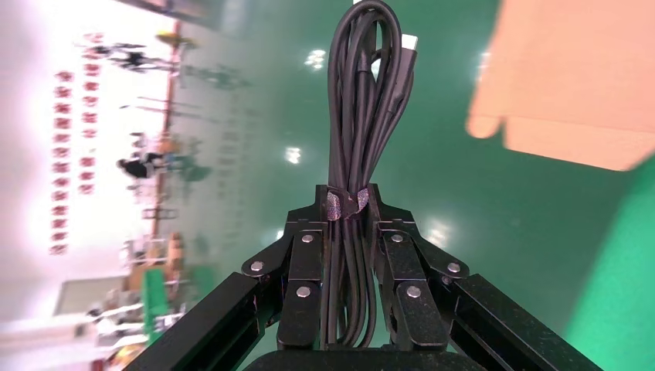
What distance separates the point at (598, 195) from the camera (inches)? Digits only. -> 14.9
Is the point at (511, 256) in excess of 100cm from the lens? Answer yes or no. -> no
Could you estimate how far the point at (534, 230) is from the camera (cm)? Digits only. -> 43.4
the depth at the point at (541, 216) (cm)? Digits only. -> 42.8
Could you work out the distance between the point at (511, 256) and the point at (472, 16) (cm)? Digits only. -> 36.4
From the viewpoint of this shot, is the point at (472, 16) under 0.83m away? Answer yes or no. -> yes
